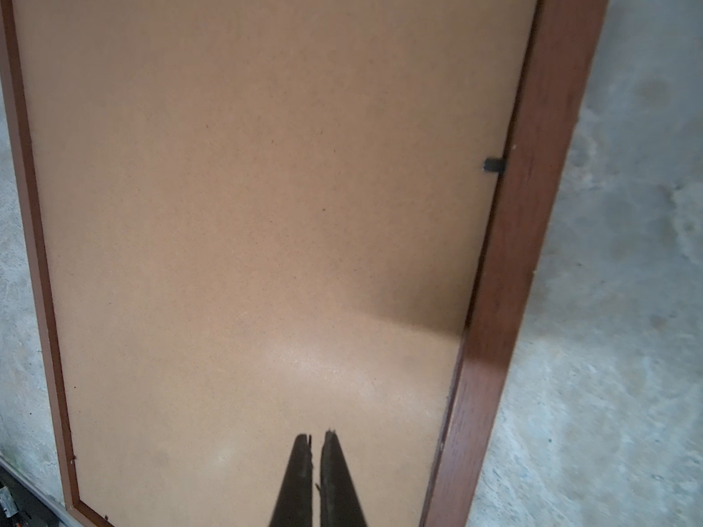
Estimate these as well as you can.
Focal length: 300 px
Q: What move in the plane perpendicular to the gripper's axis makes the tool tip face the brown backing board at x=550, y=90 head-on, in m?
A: 0.074 m right, 0.095 m up
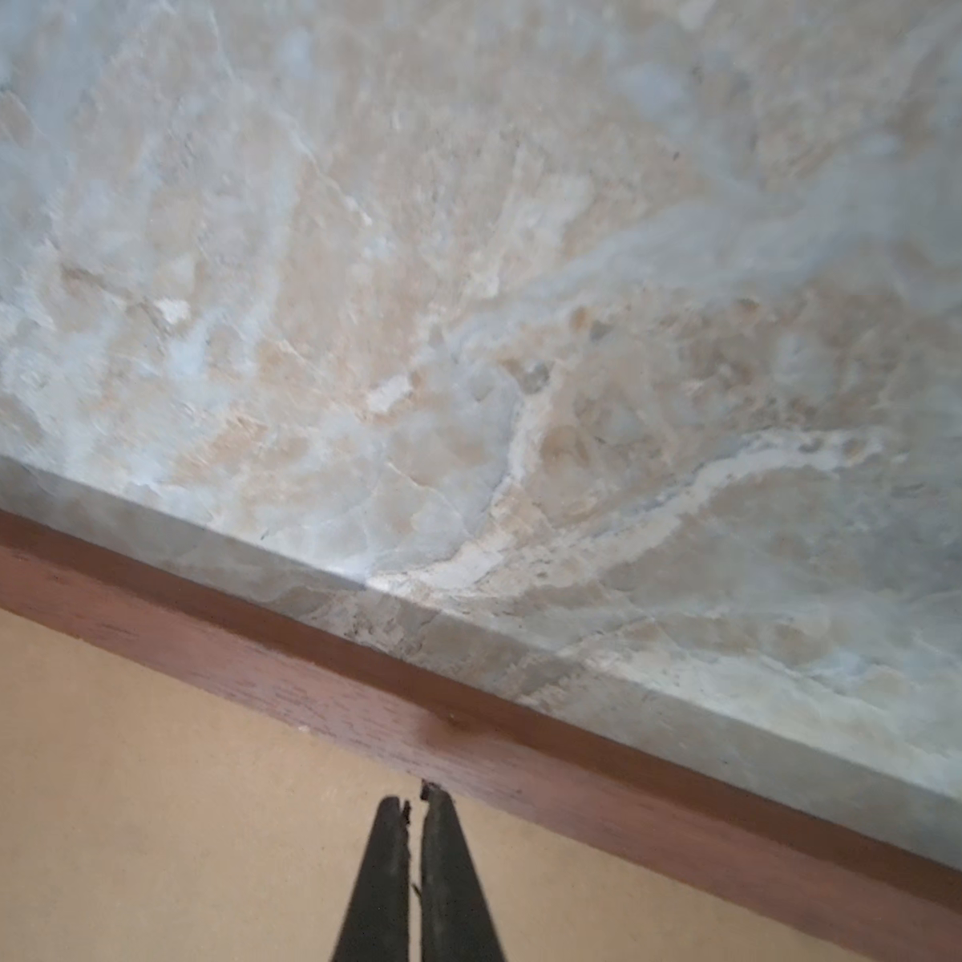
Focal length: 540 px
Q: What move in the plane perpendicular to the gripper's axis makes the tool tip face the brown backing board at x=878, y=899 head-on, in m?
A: 0.086 m right, 0.016 m down
